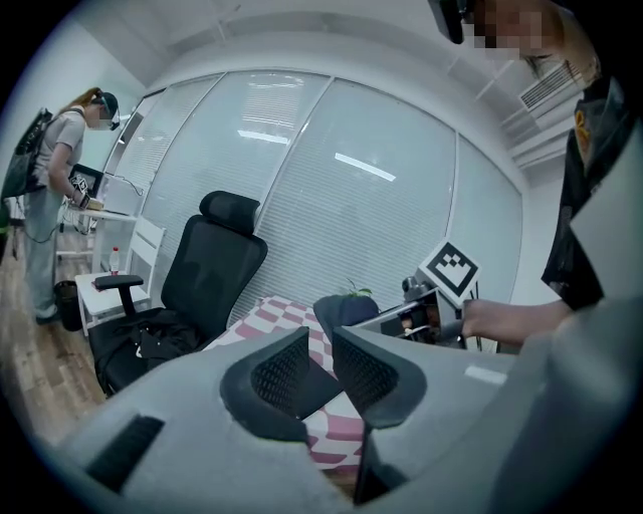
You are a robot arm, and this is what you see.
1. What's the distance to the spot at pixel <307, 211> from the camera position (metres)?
In this image, the depth of the spot at pixel <307, 211> is roughly 0.811 m.
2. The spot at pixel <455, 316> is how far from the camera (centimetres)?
The z-distance from the camera to the spot at pixel <455, 316> is 12.3 cm.
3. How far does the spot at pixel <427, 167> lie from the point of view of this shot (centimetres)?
Measured from the camera, the spot at pixel <427, 167> is 81.6 cm away.
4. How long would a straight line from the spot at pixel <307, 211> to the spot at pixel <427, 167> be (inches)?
In the real scene, the spot at pixel <307, 211> and the spot at pixel <427, 167> are separated by 34.0 in, point to point.
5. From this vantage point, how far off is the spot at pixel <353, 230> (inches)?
The spot at pixel <353, 230> lies at roughly 32.0 in from the camera.
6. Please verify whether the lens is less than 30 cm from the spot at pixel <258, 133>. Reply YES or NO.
NO
